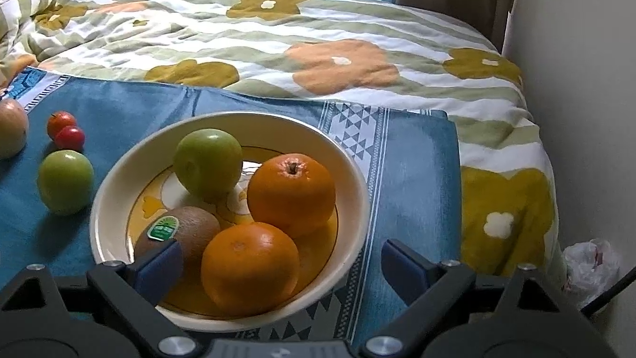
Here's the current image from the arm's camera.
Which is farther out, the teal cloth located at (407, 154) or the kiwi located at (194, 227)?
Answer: the teal cloth
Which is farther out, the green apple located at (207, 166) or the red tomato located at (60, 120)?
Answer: the red tomato
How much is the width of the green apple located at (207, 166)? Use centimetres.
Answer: The green apple located at (207, 166): about 5.2 cm.
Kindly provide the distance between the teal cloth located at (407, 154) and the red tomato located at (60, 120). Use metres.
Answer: Estimated: 0.362 m.
